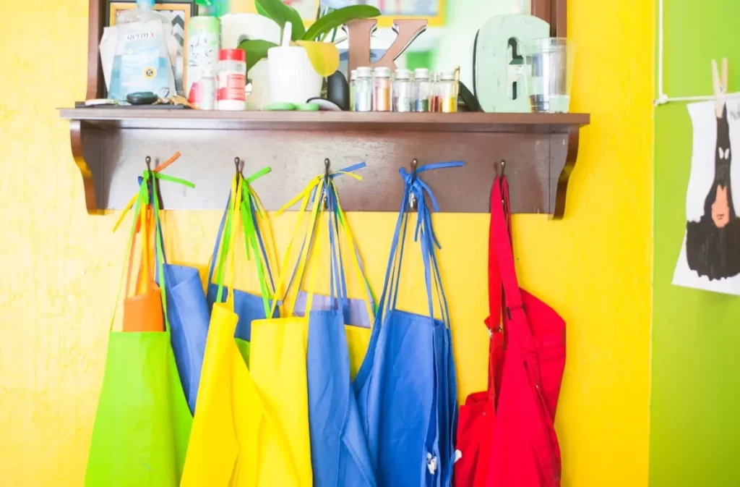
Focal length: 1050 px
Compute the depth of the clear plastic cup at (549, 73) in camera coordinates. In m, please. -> 1.320 m
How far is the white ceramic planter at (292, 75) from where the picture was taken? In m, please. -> 1.327 m
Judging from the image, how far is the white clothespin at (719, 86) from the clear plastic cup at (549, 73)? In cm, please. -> 20.5 cm
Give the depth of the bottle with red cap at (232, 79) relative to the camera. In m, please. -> 1.303 m
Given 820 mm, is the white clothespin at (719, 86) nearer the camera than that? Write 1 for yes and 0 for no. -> 0
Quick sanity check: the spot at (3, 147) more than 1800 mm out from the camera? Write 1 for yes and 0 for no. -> 0
